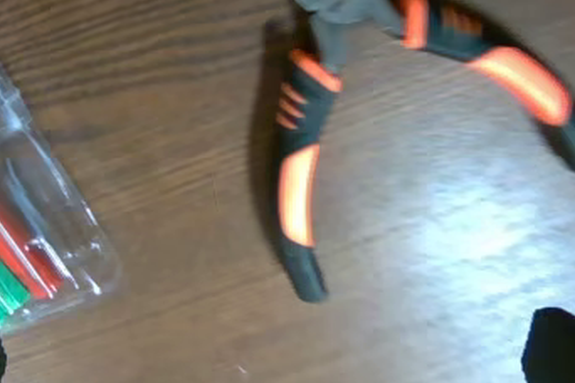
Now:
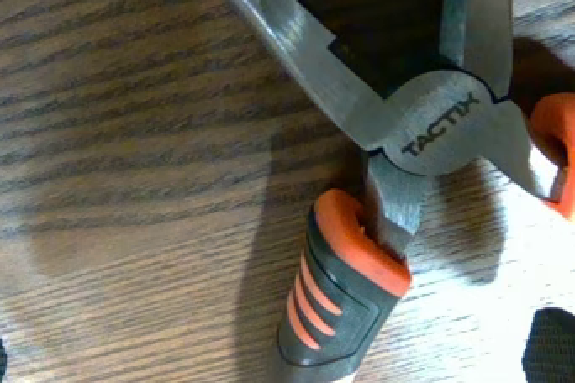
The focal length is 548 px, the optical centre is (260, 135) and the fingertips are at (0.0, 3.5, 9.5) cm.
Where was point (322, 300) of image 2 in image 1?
[294, 97]
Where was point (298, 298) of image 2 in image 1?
[282, 105]
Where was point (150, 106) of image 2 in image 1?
[201, 7]
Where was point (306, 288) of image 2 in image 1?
[286, 95]
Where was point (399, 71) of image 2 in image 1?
out of view
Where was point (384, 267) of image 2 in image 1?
[326, 74]
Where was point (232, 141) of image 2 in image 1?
[244, 26]
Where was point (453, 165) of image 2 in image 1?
[353, 17]
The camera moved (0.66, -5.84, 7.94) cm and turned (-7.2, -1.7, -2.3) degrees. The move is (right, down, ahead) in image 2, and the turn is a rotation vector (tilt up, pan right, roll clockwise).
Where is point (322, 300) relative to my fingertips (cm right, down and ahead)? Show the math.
Same point in image 1: (294, 97)
Lens distortion: small
Without the rotation = (294, 97) rotated by (7.2, 1.7, 2.3) degrees = (314, 28)
Disparity in y = 28 - 300 = -272 px
Pixels from centre = 28 - 135 = -107 px
Depth = (focal length · move down - pixels from centre · move ahead) / disparity = (548 · (-5.84) - (-107) · 7.94) / (-272) = (-3200.32 - (-849.58)) / (-272) = -2350.74 / (-272) = 8.6 cm
Right of the camera = (x - centre x) · depth / focal length = (322 - 260) · 8.6 / 548 = 1.0 cm
Down from the camera = (y - centre y) · depth / focal length = (300 - 135) · 8.6 / 548 = 2.6 cm
Offset = (right, down, depth) - fingertips = (1.0, 2.6, 8.6) - (0.0, 3.5, 9.5) = (1.0, -0.9, -0.9) cm
Between the fingers? maybe
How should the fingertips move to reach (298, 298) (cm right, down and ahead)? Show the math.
Same point in image 1: (282, 105)
Lens distortion: small
Without the rotation = (282, 105) rotated by (7.2, 1.7, 2.3) degrees = (301, 36)
Disparity in y = 36 - 298 = -262 px
Pixels from centre = 36 - 135 = -99 px
Depth = (focal length · move down - pixels from centre · move ahead) / disparity = (548 · (-5.84) - (-99) · 7.94) / (-262) = (-3200.32 - (-786.06)) / (-262) = -2414.26 / (-262) = 9.2 cm
Right of the camera = (x - centre x) · depth / focal length = (298 - 260) · 9.2 / 548 = 0.6 cm
Down from the camera = (y - centre y) · depth / focal length = (298 - 135) · 9.2 / 548 = 2.7 cm
Offset = (right, down, depth) - fingertips = (0.6, 2.7, 9.2) - (0.0, 3.5, 9.5) = (0.6, -0.8, -0.3) cm
Between the fingers? yes
